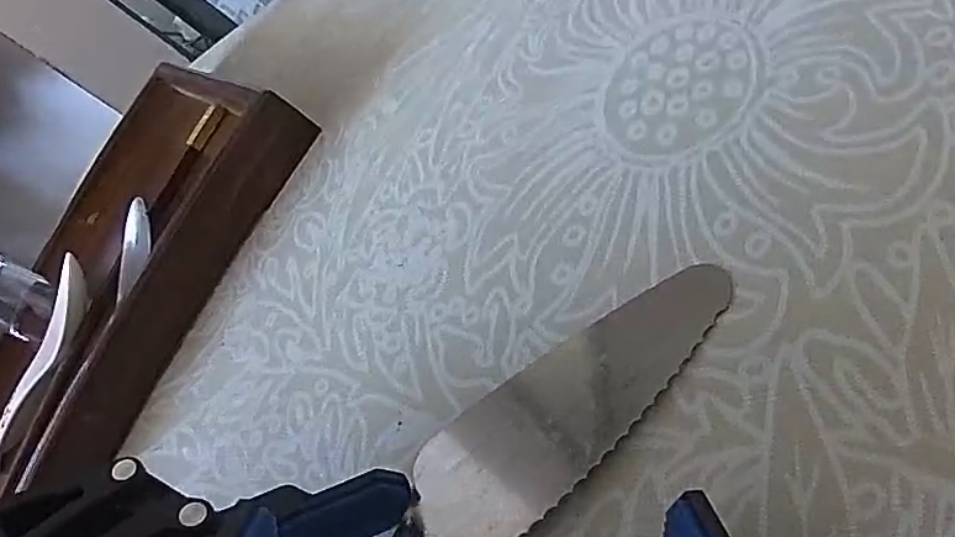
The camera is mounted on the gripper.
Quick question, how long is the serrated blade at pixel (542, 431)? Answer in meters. around 0.085 m
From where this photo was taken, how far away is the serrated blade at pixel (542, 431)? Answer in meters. 0.156 m.
